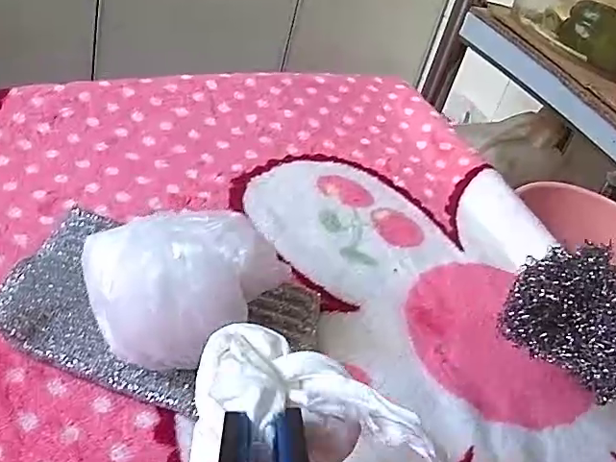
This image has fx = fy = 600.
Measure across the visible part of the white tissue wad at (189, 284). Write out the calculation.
Physical size ≈ 6.7 cm
Endpoints: (96, 318), (275, 254)
Size in pixels = √((275 - 96)² + (318 - 254)²) = 190 px
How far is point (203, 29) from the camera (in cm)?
105.8
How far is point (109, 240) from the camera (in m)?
0.195
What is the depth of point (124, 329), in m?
0.193
